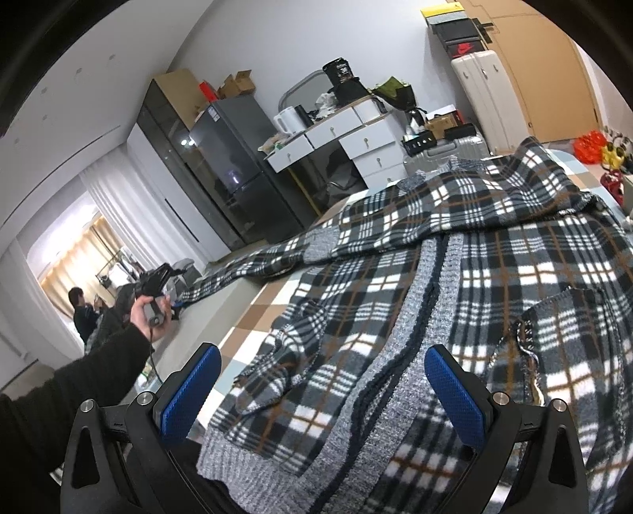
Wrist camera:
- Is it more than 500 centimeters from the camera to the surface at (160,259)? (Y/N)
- N
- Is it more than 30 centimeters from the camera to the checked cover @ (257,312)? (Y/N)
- Y
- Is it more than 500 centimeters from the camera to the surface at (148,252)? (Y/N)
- N
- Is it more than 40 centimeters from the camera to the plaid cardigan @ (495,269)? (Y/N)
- N
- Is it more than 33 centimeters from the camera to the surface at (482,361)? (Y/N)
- N
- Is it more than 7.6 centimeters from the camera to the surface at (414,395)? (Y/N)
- Y
